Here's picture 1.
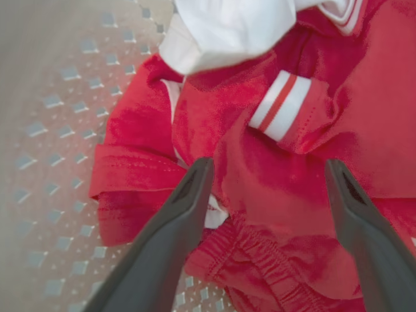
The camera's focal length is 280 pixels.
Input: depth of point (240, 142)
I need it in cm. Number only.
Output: 13.7
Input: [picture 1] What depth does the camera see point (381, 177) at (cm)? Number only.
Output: 12.5
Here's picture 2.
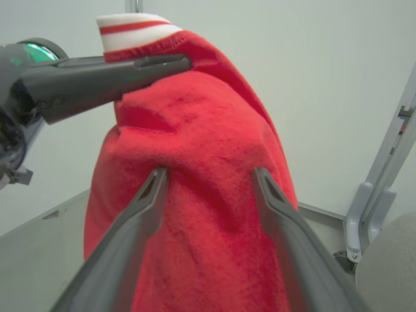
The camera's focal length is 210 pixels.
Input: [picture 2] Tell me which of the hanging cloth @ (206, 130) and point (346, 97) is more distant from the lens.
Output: point (346, 97)
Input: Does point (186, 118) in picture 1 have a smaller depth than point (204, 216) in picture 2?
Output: no
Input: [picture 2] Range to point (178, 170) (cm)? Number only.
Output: 10.8
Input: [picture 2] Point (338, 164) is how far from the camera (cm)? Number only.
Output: 74.1
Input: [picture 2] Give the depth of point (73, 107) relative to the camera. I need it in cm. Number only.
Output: 10.9
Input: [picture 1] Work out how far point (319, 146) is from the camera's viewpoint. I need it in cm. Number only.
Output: 13.5
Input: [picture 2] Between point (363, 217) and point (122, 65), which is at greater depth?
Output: point (363, 217)
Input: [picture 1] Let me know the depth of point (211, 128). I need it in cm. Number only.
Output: 13.9
